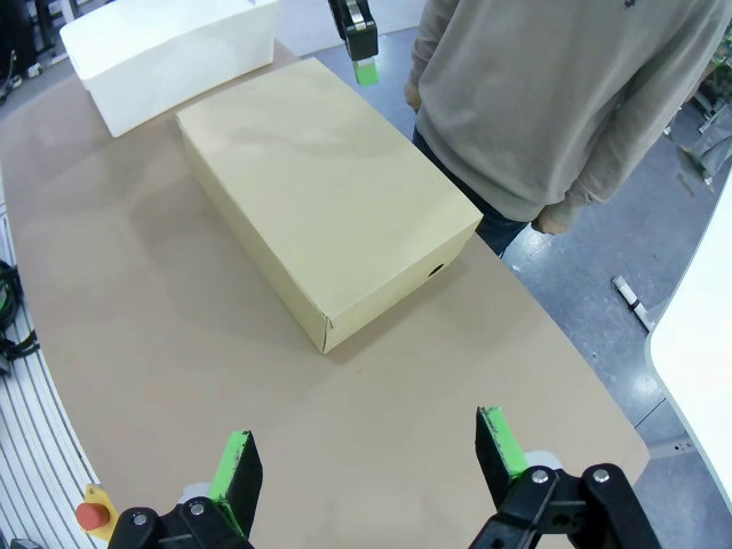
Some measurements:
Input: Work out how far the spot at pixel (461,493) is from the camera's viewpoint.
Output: 15.6 in.
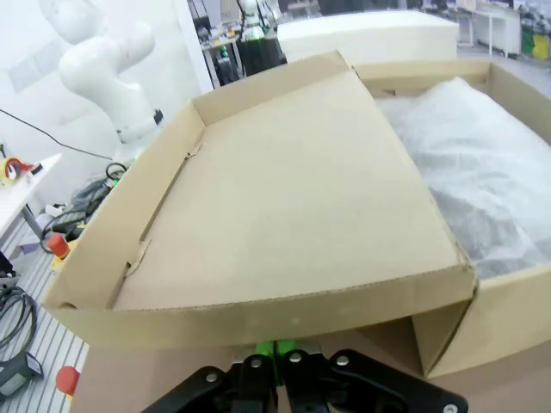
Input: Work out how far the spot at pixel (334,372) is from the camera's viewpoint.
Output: 3.4 in.
